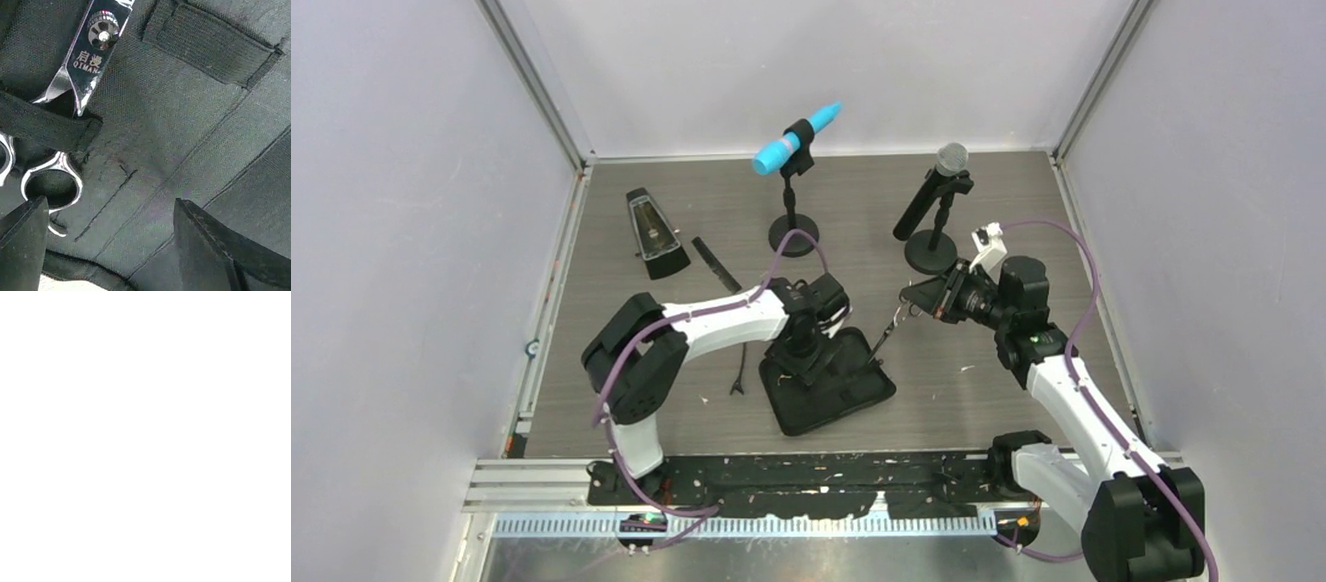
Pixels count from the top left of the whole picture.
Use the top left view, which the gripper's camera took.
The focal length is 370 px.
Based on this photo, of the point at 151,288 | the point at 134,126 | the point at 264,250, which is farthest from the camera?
the point at 151,288

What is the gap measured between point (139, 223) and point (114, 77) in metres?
0.077

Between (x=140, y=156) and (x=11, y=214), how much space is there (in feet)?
0.178

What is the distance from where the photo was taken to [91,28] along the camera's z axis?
4.15 inches

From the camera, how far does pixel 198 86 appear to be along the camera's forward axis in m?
0.124

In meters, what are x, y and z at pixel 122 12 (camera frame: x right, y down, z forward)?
(-0.007, -0.037, 0.104)

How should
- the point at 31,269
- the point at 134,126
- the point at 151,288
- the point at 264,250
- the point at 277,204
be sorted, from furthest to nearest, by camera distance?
the point at 151,288
the point at 277,204
the point at 134,126
the point at 31,269
the point at 264,250

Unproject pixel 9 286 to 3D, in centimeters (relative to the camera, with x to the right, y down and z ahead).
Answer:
(-3.4, 3.5, 9.0)

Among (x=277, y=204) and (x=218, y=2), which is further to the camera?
(x=277, y=204)

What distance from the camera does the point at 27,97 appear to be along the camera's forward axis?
120 millimetres

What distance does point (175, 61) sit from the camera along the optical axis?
118 millimetres

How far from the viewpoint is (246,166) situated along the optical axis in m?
0.151

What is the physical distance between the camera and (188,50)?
115 millimetres

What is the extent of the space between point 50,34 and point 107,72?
0.022 meters

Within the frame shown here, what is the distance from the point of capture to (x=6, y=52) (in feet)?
0.363

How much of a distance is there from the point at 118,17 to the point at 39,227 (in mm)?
75

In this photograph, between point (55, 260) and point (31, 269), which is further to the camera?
point (55, 260)

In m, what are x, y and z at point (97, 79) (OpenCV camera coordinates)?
(-0.015, -0.021, 0.116)

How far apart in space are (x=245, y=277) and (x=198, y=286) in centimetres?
3.8

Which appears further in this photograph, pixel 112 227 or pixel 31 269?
pixel 112 227

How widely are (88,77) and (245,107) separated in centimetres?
5.5

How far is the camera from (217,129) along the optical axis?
5.41 inches

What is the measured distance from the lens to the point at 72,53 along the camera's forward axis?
4.32 inches
